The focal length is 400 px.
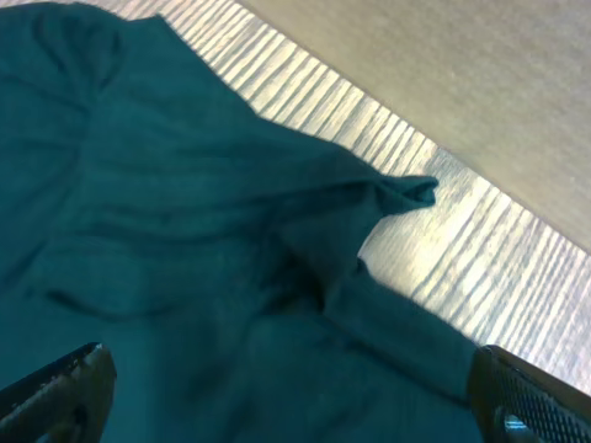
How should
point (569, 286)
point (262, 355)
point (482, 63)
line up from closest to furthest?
point (482, 63) → point (262, 355) → point (569, 286)

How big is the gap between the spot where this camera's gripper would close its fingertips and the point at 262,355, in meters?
0.088

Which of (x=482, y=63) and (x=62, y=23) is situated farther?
(x=62, y=23)

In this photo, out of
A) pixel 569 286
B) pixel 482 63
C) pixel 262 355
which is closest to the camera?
pixel 482 63

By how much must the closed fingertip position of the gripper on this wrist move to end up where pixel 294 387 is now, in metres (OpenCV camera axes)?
(0.001, 0.039, 0.082)

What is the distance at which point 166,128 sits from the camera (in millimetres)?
189

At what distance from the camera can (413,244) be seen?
0.202m

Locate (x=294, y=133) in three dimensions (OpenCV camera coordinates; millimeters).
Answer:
(0, -44, 198)

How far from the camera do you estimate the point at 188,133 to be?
0.624 ft

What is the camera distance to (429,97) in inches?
7.51

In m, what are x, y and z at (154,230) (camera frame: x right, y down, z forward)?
(-0.064, 0.004, 0.180)

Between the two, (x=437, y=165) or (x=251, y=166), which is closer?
(x=251, y=166)

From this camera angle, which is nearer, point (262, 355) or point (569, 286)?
point (262, 355)

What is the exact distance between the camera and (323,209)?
0.187 m

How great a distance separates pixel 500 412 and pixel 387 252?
0.119 meters

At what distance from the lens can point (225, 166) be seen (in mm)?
189

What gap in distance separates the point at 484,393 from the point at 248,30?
0.201 meters

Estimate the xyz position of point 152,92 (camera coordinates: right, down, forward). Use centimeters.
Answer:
(-6.9, -6.2, 19.2)

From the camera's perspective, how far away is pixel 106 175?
180mm

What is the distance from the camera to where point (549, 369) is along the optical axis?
19.8 cm

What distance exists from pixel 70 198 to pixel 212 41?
10.7 centimetres

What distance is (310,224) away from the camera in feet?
0.610

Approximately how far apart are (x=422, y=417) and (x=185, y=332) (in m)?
0.114

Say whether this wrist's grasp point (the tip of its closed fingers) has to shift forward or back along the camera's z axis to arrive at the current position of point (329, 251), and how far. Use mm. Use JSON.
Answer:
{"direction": "forward", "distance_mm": 89}

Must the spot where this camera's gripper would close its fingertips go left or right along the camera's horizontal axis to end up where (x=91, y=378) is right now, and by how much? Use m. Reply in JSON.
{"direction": "left", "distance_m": 0.042}

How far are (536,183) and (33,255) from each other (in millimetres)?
236

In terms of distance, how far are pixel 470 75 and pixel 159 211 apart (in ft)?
0.482
